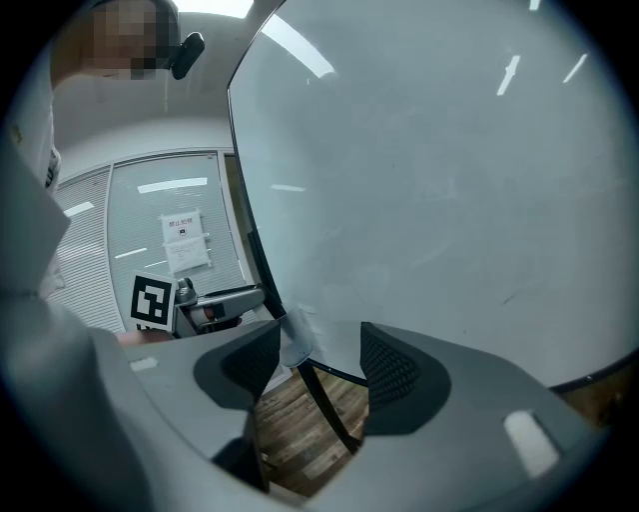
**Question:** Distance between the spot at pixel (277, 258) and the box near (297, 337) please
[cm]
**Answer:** 14.8 centimetres

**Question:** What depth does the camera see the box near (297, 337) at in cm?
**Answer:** I'd estimate 23.8 centimetres.

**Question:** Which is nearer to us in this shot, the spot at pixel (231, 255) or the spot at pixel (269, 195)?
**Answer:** Pretty sure it's the spot at pixel (269, 195).

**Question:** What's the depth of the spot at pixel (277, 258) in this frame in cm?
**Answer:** Close to 28.1 centimetres.

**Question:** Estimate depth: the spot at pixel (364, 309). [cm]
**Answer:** Estimated at 17.1 centimetres.

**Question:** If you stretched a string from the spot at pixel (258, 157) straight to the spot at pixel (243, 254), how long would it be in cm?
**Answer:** Best guess: 117.8 centimetres.

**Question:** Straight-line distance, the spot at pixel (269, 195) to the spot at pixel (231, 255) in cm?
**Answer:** My estimate is 117.8 centimetres.

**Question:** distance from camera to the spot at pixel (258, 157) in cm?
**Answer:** Approximately 25.2 centimetres.

